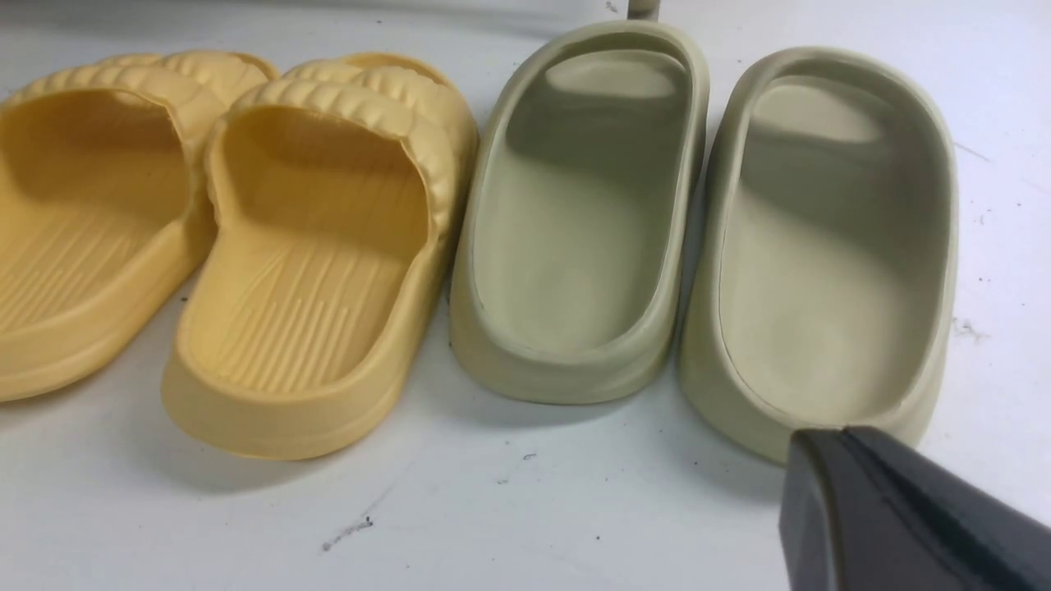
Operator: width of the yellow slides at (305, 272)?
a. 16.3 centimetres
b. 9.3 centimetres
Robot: b
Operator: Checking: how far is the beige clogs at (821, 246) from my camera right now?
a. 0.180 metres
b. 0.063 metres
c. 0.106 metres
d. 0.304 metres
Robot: d
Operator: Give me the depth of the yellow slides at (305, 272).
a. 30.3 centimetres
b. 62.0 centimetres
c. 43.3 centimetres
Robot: a
